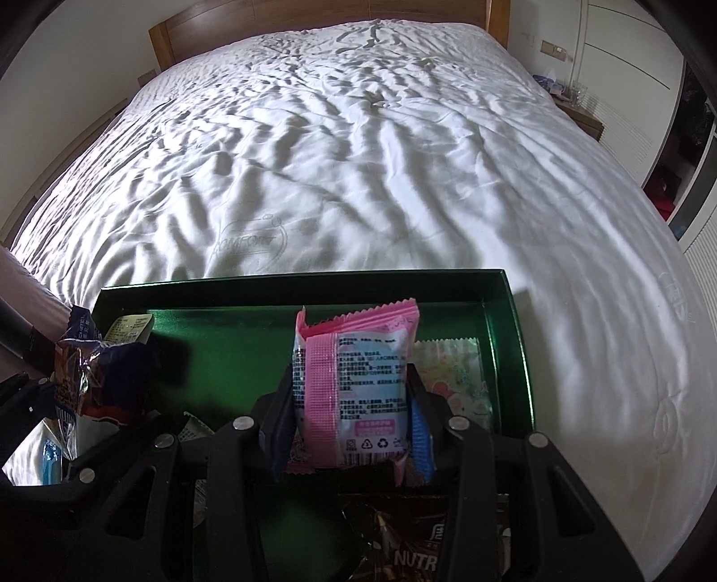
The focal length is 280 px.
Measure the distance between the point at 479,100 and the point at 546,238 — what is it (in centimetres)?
33.5

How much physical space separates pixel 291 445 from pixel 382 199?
17.9 cm

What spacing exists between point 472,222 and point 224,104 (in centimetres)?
52.0

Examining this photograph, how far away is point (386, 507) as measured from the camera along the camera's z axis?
0.091m

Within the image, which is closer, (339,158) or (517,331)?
(517,331)

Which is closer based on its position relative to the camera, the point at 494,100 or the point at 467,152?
the point at 467,152

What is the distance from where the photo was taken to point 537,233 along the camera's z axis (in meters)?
0.173

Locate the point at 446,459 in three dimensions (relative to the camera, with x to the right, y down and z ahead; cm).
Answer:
(2.6, 4.3, 6.3)

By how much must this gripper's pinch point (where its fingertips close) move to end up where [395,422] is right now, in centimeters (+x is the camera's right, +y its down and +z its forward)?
(1.4, 0.5, -4.3)

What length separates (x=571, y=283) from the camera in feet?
0.485

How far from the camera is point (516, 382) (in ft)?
0.369

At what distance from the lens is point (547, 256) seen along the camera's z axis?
16.1cm

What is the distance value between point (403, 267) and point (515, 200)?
125 mm

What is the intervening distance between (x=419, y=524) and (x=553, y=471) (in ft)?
0.214

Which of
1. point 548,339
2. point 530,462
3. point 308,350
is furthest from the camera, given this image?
point 548,339

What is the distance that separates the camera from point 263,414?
8.1cm

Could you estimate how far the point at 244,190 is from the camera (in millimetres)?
218

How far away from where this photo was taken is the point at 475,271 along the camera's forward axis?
13.6cm

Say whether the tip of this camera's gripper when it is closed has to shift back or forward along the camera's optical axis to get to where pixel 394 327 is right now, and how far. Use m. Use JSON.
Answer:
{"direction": "back", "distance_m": 0.026}

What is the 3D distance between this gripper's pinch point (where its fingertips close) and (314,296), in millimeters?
51

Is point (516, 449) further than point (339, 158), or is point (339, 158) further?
point (339, 158)

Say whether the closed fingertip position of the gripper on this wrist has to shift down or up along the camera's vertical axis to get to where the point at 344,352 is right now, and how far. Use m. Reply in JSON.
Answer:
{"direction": "up", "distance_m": 0.018}

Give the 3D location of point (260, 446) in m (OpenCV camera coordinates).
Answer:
(-0.026, 0.043, 0.070)

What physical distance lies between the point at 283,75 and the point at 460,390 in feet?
2.359

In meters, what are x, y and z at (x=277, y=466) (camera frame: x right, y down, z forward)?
(-0.021, 0.049, 0.068)

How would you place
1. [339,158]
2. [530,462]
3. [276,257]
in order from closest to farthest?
[530,462] < [276,257] < [339,158]

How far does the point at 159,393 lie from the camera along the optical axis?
0.140 metres
